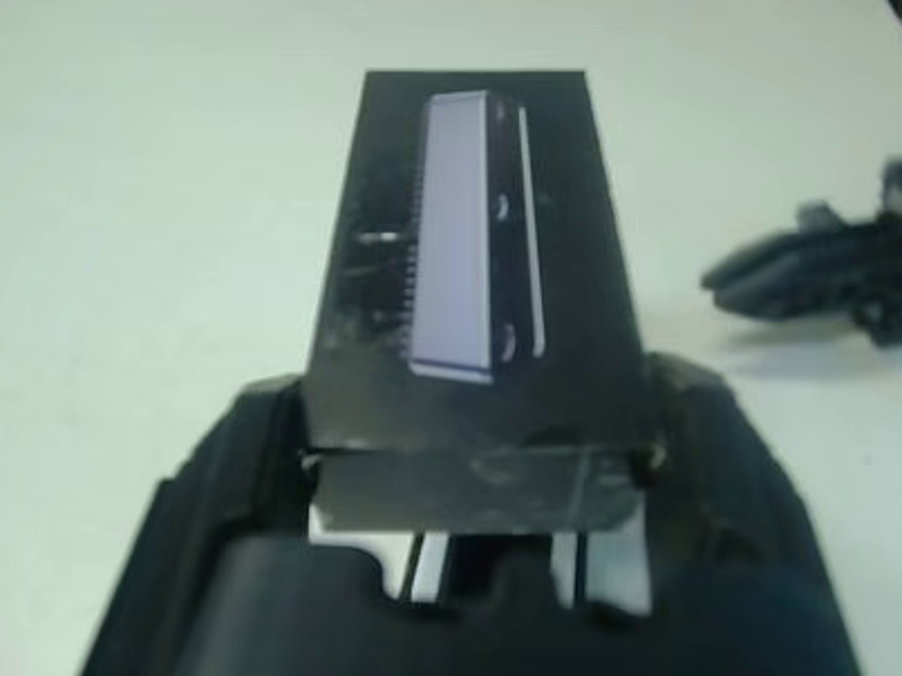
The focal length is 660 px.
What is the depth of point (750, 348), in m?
0.276
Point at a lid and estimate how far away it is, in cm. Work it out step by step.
Location: (473, 263)
Edges: (330, 263), (623, 263)
Span in the image = 623 - 330 = 293 px
True span: about 5.1 cm
Distance from the camera = focal length * true span / span in the image = 660 * 5.1 / 293 = 11.5 cm
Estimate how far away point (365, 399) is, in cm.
10.0
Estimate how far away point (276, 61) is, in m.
0.494
